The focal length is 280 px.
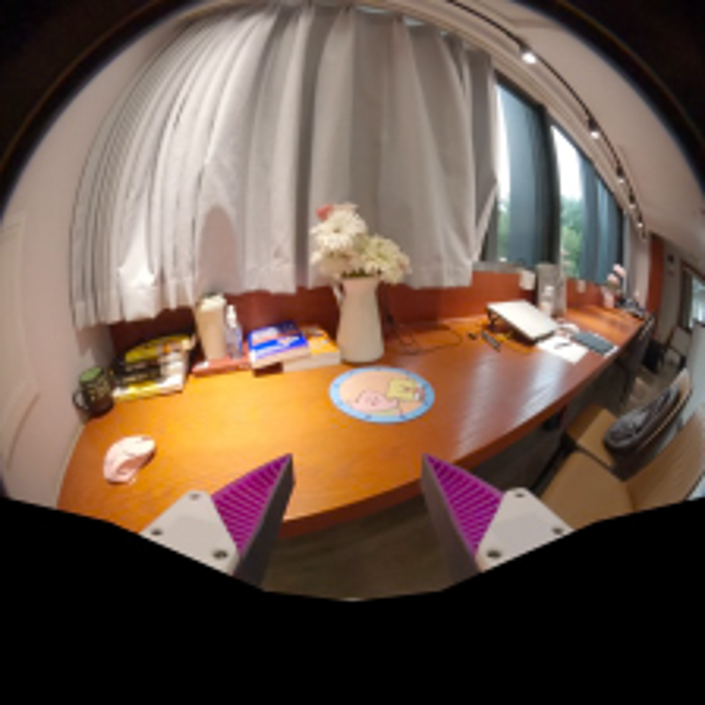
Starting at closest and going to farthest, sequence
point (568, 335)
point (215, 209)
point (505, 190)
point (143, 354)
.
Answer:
1. point (215, 209)
2. point (143, 354)
3. point (568, 335)
4. point (505, 190)

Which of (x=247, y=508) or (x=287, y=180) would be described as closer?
(x=247, y=508)

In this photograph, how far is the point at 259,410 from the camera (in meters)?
0.511

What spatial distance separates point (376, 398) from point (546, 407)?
0.401m

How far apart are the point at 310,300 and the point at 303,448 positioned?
52.0 centimetres

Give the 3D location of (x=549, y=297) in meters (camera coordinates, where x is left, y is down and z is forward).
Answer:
(-0.938, -0.259, 1.051)

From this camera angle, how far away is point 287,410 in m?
0.515

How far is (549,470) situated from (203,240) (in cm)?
148.1

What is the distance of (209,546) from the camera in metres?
0.062

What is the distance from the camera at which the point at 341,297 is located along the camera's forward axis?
0.750 meters

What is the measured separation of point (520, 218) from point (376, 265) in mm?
1228

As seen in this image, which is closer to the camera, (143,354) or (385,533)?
(143,354)

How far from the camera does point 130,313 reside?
0.435 metres

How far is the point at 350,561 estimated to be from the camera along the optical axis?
34.47 inches

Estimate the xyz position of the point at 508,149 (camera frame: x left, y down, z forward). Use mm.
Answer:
(-843, -1098, 986)

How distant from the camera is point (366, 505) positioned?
0.341 metres

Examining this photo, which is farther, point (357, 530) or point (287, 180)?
point (357, 530)

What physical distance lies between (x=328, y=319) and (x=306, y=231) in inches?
12.14

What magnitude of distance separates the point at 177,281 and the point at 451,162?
2.889 feet

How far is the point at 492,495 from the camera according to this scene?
3.79 inches

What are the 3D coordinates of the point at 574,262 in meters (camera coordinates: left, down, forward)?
(-1.551, -0.622, 1.367)

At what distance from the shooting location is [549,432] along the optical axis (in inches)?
56.21

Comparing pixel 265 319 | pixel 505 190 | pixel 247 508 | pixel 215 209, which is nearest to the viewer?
pixel 247 508
